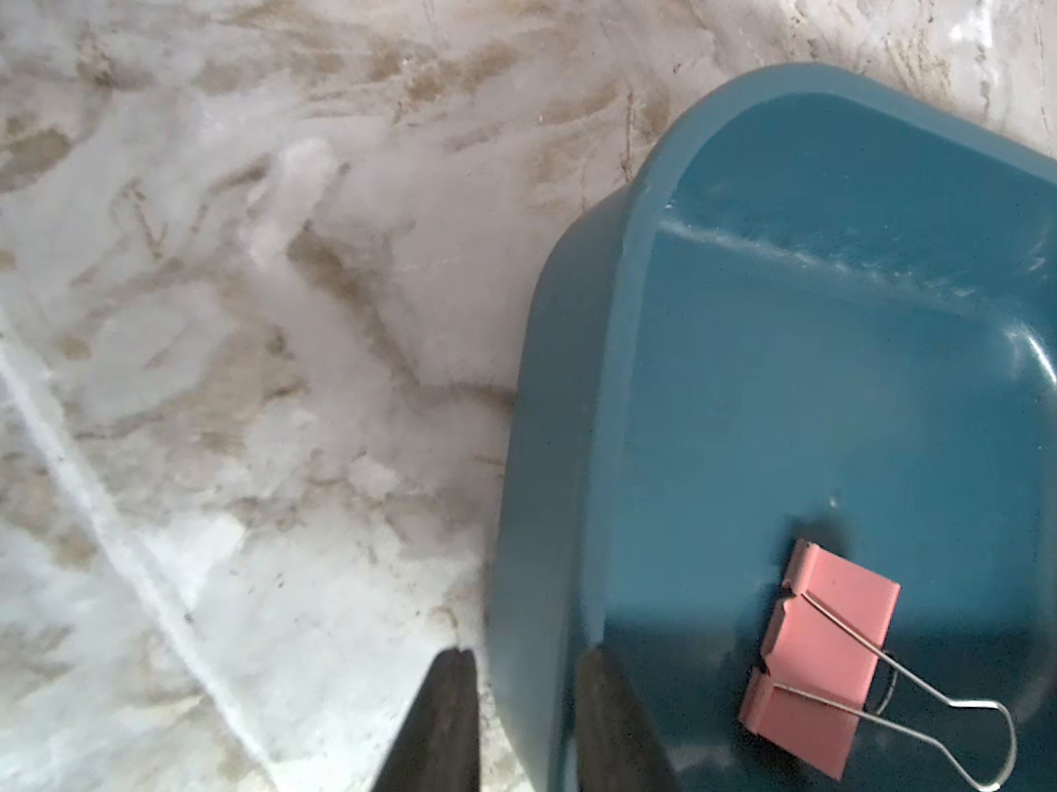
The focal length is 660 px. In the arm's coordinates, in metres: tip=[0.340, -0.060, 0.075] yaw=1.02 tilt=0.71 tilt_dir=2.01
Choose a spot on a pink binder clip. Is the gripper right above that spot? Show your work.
Pink binder clip: pixel (805, 696)
Spot straight below the gripper: (414, 560)
Offset right in the image ≈ 0.102 m
Offset up in the image ≈ -0.040 m
Image right, in the arm's axes = (cos(yaw), sin(yaw)) = (cos(1.02), sin(1.02)) = (0.523, 0.852)
Image up, in the arm's axes = (-sin(yaw), cos(yaw)) = (-0.852, 0.523)
Move = offset right · image right + offset up · image up = 0.102 · (0.523, 0.852) + (-0.040) · (-0.852, 0.523) = (0.087, 0.066) m
Goal = tip + move = (0.340, -0.060) + (0.087, 0.066) = (0.427, 0.006) m
Length of the move = √(0.087² + 0.066²) = 0.109 m
Lined up (within 0.02 m)? 0.109 ≥ 0.02, so no
